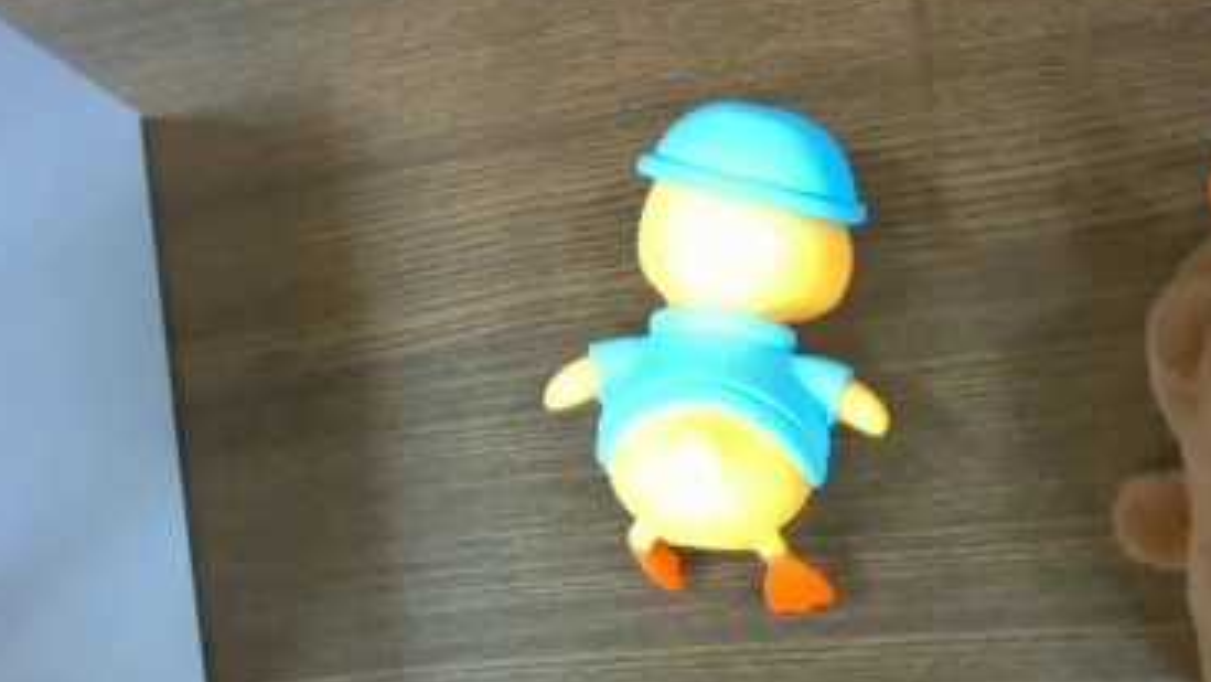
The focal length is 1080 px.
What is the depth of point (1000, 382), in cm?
27.0
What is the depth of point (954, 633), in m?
0.27
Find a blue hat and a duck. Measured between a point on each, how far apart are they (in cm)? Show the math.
Blue hat: pixel (746, 150), depth ≈ 23.7 cm
Duck: pixel (726, 408), depth ≈ 22.8 cm
Gap across the image ≈ 5.8 cm
Depth gap = 23.7 - 22.8 = 0.9 cm
Distance = √(gap across the image² + depth gap²) = √(5.8² + 0.9²) = 5.9 cm
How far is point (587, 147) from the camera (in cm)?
28.9
